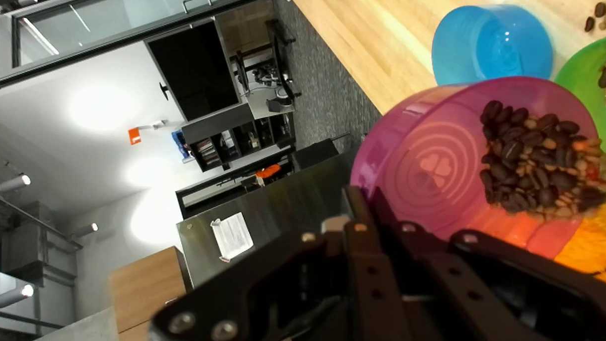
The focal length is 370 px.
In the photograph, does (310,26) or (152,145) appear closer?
(310,26)

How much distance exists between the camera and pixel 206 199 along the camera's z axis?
5.37 m

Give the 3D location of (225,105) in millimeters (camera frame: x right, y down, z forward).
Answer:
(-1021, -845, 4774)

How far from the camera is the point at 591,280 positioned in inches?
3.94

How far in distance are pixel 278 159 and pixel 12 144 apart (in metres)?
3.47

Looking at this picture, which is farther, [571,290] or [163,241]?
[163,241]

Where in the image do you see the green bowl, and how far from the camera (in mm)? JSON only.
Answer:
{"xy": [581, 73], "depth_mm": 287}

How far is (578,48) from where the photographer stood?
0.983ft

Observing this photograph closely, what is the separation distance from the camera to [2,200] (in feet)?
13.17

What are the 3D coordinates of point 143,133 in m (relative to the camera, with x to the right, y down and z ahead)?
(-2.045, -0.476, 4.661)

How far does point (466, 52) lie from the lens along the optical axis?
0.40 metres

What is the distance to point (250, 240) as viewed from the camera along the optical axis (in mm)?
2334

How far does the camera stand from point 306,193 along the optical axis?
2.68 meters

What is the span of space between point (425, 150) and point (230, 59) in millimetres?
4692

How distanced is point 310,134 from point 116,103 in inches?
100.36

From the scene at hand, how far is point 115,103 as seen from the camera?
416.3cm

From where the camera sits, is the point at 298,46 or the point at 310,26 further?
the point at 298,46

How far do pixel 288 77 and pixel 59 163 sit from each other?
10.278 feet

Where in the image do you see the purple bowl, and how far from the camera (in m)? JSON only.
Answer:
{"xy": [423, 141], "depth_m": 0.191}
